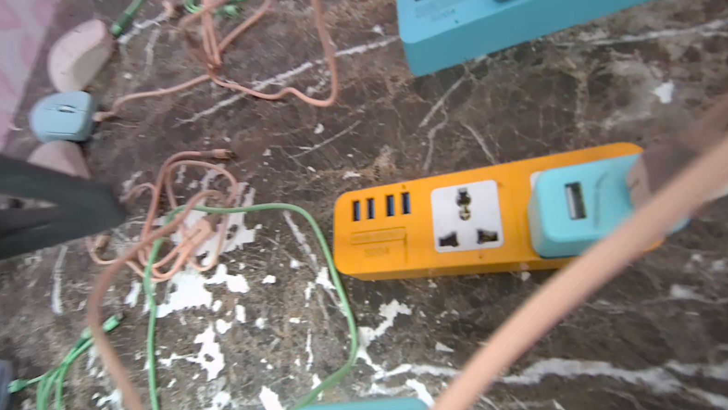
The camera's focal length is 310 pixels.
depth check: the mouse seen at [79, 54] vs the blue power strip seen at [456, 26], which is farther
It's the mouse.
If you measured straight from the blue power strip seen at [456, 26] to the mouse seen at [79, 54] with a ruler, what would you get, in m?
~0.483 m
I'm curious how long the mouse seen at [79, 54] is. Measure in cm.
Best guess, 10.2 cm.
